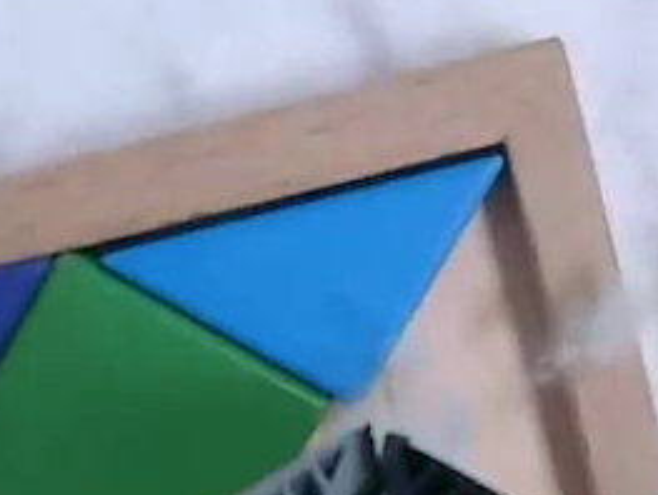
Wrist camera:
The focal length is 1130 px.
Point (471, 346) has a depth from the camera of one hundred forty millimetres.
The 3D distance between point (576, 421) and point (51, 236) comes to sixty-seven millimetres.
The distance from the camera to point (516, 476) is one hundred forty-one millimetres.
